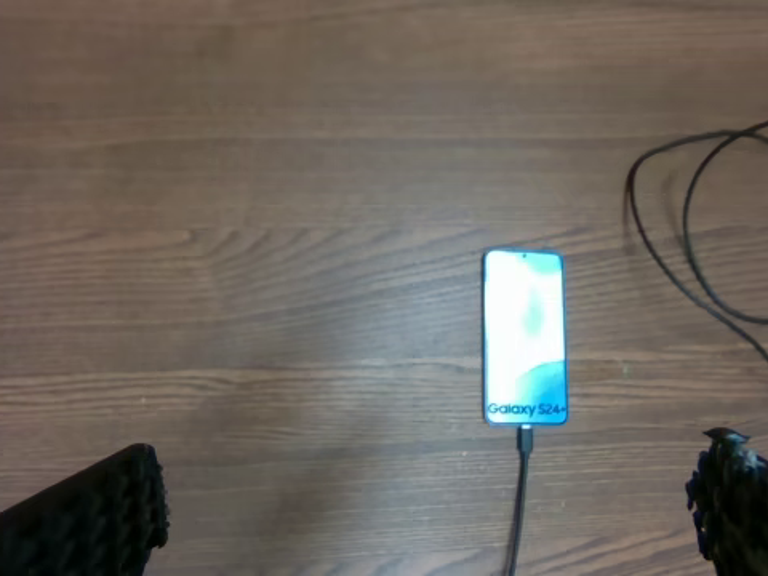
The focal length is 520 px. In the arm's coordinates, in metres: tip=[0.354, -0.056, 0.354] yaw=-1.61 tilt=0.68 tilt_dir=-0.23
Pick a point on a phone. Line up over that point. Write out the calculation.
Phone: at (525, 279)
Spot straight below the gripper: (348, 413)
Error right in the image ≈ 0.156 m
Error up in the image ≈ 0.122 m
Image right, in the arm's axes = (cos(yaw), sin(yaw)) = (cos(-1.61), sin(-1.61)) = (-0.039, -0.999)
Image up, in the arm's axes = (-sin(yaw), cos(yaw)) = (0.999, -0.039)
Move = error right × image right + error up × image up = 0.156 × (-0.039, -0.999) + 0.122 × (0.999, -0.039) = (0.116, -0.161) m
Target = tip + move = (0.354, -0.056) + (0.116, -0.161) = (0.470, -0.217) m
Length of the move = √(0.116² + (-0.161)²) = 0.198 m
Lined up before the move (within 0.02 m)? 0.198 ≥ 0.02, so no
